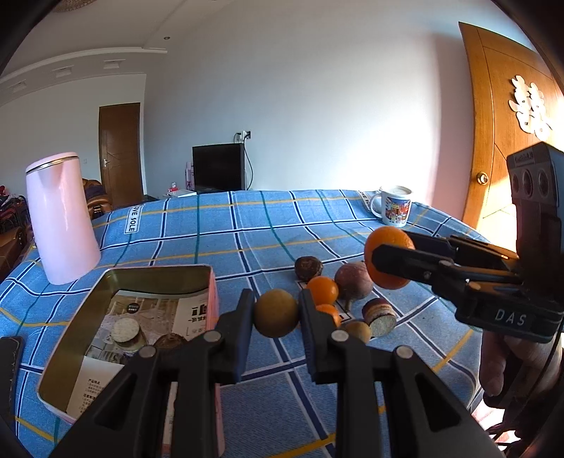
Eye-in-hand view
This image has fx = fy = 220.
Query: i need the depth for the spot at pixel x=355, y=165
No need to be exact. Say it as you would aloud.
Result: Four feet
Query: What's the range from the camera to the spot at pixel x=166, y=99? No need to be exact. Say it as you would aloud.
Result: Eight feet
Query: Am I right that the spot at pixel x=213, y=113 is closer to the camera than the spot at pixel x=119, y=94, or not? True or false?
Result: True
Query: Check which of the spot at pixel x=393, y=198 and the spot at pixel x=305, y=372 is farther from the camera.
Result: The spot at pixel x=393, y=198
